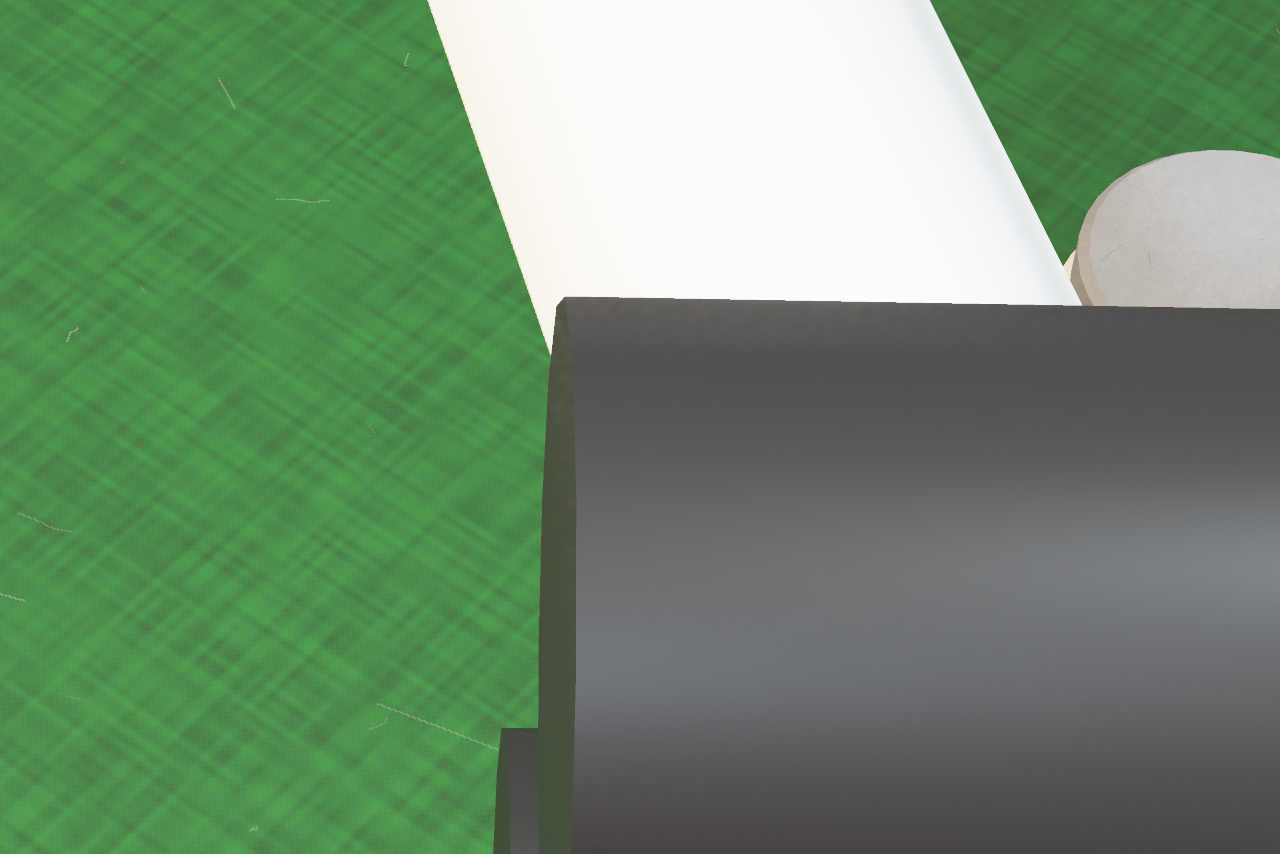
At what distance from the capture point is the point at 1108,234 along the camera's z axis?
738 mm

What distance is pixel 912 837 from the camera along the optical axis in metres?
0.41

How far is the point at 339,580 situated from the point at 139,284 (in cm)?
10.0

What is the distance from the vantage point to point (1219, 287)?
0.73 m

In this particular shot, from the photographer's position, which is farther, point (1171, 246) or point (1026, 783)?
point (1171, 246)

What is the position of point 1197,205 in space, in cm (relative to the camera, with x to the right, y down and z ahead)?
(10.9, -4.3, 74.5)

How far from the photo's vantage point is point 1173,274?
2.403 ft

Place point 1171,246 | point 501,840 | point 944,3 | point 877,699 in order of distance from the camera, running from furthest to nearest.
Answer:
1. point 944,3
2. point 1171,246
3. point 501,840
4. point 877,699

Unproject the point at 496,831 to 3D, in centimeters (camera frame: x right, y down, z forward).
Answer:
(-2.3, 6.6, 62.6)

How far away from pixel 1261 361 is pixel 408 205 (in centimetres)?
50.7

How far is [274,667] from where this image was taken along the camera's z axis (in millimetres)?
827

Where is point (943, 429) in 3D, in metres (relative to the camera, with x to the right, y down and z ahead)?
(0.033, 0.000, 0.419)

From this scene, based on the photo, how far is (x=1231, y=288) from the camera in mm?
731

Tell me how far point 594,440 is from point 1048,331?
0.187 feet

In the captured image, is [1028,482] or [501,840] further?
[501,840]

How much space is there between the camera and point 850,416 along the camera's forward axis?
1.375 ft

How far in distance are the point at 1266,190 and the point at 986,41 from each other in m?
0.23

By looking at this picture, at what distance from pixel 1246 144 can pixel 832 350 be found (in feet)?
1.78

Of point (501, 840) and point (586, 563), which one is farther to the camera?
point (501, 840)

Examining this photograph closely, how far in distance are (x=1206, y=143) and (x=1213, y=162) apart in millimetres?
201

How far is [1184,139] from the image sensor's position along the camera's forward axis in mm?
952

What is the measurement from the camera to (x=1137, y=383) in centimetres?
42.5

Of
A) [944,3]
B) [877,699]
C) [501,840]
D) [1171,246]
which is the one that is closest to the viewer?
[877,699]
